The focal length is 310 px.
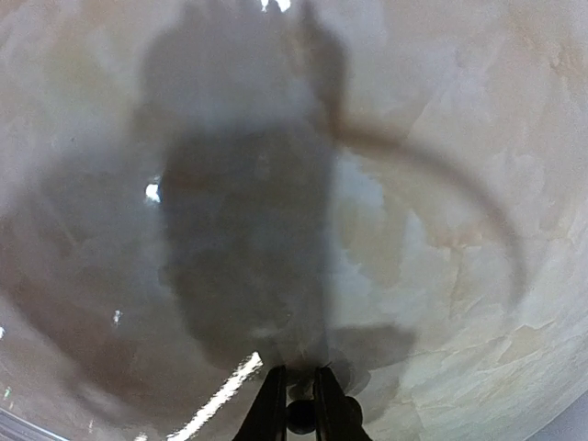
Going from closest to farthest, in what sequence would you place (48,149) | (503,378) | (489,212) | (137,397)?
(48,149), (489,212), (137,397), (503,378)

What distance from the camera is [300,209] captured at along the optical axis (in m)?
0.065

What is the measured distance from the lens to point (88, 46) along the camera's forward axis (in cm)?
4.3

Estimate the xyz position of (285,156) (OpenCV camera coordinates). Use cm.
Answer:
(-0.2, -1.2, 5.9)

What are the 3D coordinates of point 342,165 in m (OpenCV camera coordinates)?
(0.009, -0.011, 0.061)

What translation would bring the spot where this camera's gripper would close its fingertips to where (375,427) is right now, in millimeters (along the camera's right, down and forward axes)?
(38, 50, 35)

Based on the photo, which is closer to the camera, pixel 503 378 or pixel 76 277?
pixel 76 277

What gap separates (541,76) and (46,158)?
115mm

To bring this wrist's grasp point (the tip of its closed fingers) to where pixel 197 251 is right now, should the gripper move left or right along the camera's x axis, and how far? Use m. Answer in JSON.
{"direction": "left", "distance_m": 0.023}

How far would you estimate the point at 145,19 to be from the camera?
43 millimetres

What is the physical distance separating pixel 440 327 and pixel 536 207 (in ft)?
0.160

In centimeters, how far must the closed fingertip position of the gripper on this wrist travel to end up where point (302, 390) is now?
0.8

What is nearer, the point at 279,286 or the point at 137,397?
the point at 279,286

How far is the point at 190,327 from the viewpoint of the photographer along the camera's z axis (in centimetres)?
7.8

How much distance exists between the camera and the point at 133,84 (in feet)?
0.158

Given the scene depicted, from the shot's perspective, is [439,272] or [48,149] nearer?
[48,149]

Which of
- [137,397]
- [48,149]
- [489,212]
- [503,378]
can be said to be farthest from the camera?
[503,378]

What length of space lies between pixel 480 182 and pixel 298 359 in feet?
0.235

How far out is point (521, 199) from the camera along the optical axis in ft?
0.233

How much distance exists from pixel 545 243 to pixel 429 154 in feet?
0.202

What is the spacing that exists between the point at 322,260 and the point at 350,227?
10mm

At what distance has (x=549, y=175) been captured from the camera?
0.224 ft

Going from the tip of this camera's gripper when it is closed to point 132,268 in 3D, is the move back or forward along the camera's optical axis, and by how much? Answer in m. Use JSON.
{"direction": "back", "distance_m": 0.026}

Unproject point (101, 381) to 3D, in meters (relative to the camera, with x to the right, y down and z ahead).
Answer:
(-0.071, 0.060, 0.089)

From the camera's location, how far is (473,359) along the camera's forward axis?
0.108m

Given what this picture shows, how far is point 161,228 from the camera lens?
0.063m

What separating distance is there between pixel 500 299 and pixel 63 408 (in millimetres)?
190
